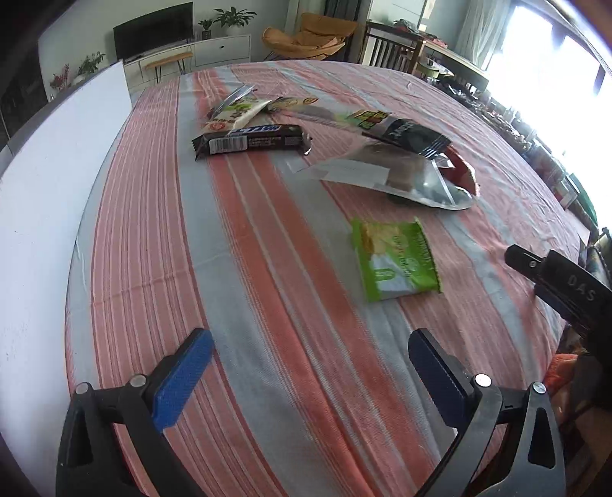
[INFO] camera range gap the spot at pixel x=258, y=159 over the spot at pixel x=367, y=452: 0.09 m.
[INFO] nearest pick (the spot at pixel x=190, y=299, the spot at pixel x=399, y=244): The spot at pixel x=190, y=299.
[INFO] farther target (the spot at pixel x=221, y=150, the striped tablecloth at x=268, y=306): The spot at pixel x=221, y=150.
[INFO] the spot at pixel x=220, y=225 depth value: 0.14 m.
[INFO] the spot at pixel x=446, y=386 camera range: 0.07 m.
[INFO] distance from the spot at pixel x=220, y=225 to the striped tablecloth at x=268, y=306: 0.06 m.
